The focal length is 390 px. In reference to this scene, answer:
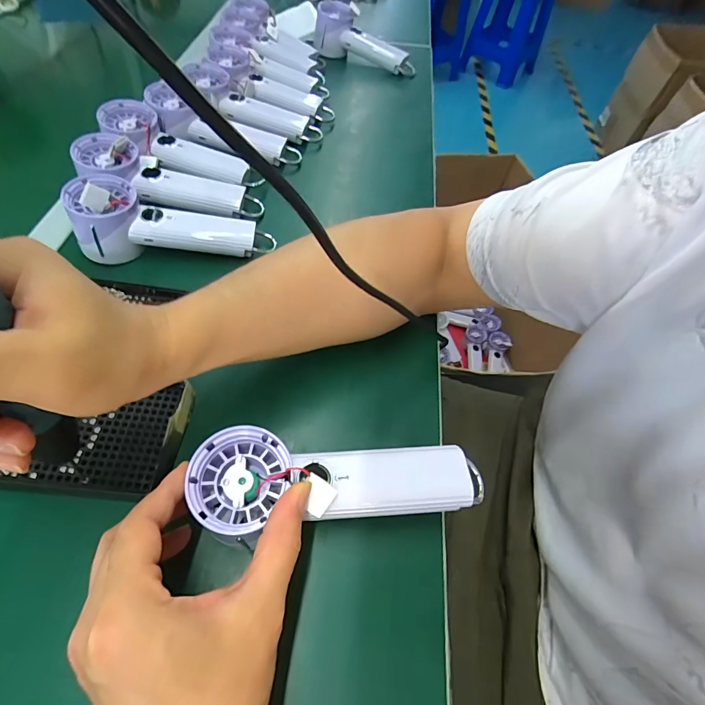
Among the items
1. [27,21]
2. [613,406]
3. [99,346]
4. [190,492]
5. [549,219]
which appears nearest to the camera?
[99,346]

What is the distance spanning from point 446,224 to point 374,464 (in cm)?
19.8

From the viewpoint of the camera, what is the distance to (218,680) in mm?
158

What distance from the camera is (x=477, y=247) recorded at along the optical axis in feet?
0.947

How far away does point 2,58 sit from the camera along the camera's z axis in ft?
2.774

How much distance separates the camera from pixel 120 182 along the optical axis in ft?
1.193

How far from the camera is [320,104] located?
0.567 meters

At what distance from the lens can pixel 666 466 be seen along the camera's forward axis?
27.2 centimetres

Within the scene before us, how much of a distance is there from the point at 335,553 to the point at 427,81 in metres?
0.743

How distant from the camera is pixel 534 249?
0.827 feet

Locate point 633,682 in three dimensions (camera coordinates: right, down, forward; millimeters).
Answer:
(178, 211, 272)

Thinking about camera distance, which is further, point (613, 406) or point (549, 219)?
point (613, 406)

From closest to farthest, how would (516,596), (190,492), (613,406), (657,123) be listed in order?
(190,492) < (613,406) < (516,596) < (657,123)

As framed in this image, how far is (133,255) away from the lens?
378 millimetres

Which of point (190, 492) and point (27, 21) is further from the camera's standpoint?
point (27, 21)

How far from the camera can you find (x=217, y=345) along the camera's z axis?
0.740 ft

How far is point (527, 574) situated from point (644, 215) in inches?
12.24

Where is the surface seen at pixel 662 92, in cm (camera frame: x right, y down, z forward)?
(123.6, -105.1, 167.6)

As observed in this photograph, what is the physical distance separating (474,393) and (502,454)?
100mm

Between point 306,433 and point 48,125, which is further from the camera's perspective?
point 48,125

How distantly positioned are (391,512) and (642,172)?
0.240 m

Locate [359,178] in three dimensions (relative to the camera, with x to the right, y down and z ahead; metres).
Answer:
(0.007, -0.258, 0.584)

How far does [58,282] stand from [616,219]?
28.0 centimetres
